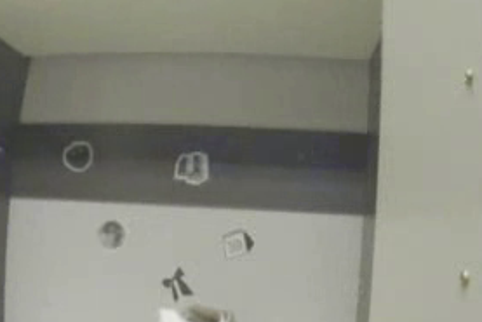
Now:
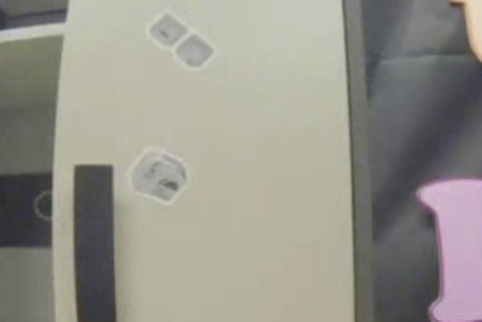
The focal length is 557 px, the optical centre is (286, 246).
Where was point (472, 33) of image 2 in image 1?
out of view
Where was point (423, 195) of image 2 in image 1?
hidden
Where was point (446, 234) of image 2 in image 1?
out of view
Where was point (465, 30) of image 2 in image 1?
out of view
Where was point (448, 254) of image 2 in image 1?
out of view
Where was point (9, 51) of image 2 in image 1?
out of view
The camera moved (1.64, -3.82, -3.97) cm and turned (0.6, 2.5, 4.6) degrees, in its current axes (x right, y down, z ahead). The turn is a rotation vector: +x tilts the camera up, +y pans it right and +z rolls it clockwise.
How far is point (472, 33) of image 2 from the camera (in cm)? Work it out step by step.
Match in image 1: out of view, so can't triangulate
Depth ≈ 105.9 cm
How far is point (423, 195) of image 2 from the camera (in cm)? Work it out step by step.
Match in image 1: hidden, so can't triangulate
Depth ≈ 104.0 cm
